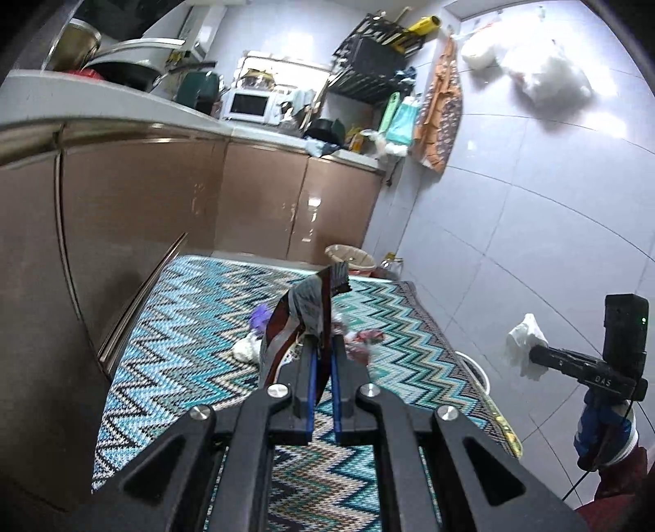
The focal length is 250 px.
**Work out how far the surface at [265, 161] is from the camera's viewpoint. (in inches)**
Estimated at 48.1in.

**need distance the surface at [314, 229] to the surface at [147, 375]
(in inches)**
Looks like 51.5in.

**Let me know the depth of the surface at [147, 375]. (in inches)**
The depth is 9.5in.

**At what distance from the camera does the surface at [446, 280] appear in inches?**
That's 40.8in.

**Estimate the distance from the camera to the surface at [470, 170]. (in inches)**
It's about 35.7in away.

